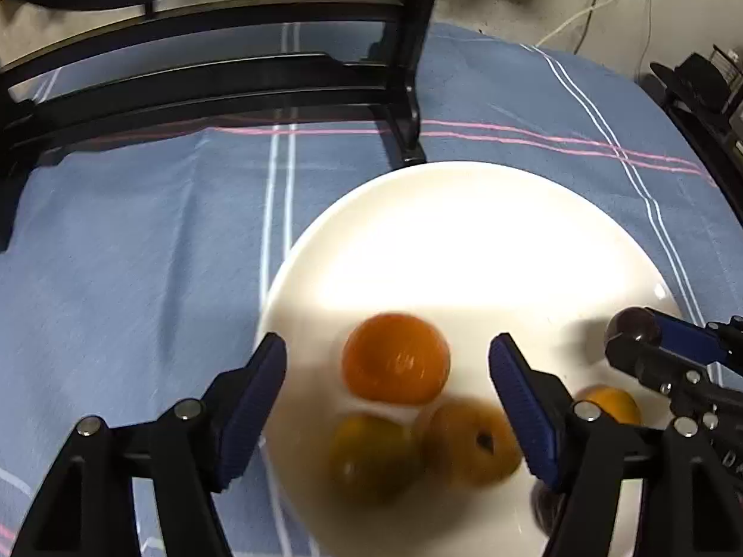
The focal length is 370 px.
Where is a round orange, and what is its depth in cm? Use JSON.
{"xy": [394, 357], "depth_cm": 13.7}
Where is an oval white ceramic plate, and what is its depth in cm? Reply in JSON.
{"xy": [483, 249], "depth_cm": 21.7}
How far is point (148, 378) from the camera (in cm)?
14.7
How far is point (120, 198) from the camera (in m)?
0.204
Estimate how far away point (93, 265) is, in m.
0.173
